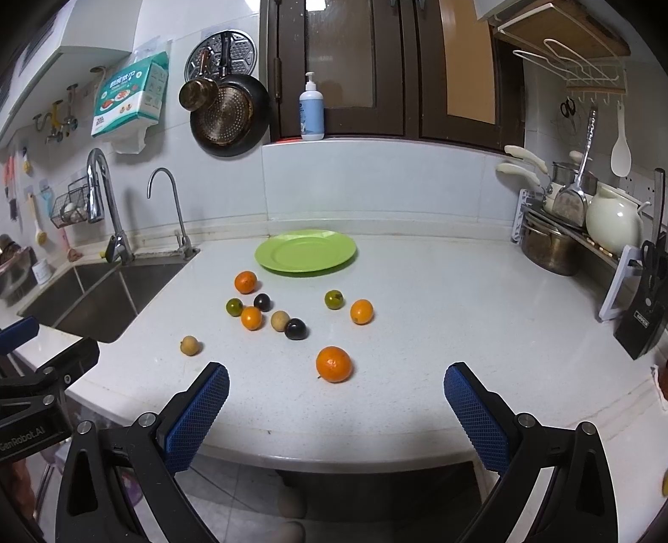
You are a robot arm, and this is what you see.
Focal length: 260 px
Camera distance of the spot at pixel column 392, row 96? (in cm) No need to be exact. Digits only.
=> 57
The spot at pixel column 125, row 366 to the spot at pixel column 500, row 351, how far? (in cm) No need to be exact. Digits only.
=> 54
Using depth, how far is the spot at pixel column 392, row 96 from the spot at pixel column 266, row 387? (in cm) No need to be exact. Digits only.
=> 70
What's the z-distance of the spot at pixel column 125, row 366 from the camera? (in cm) No need to be exact. Digits only.
=> 27
